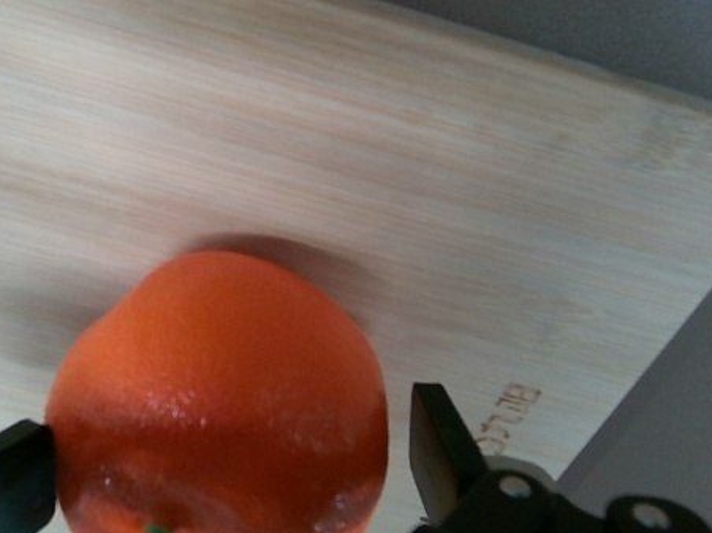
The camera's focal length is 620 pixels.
Input: left/right distance from the fingertips to the board at (75, 81)
Give it in mm.
Output: Left: 33 mm.
Input: I need the distance from the fingertips to the orange at (217, 383). Give it in mm.
Output: 51 mm.
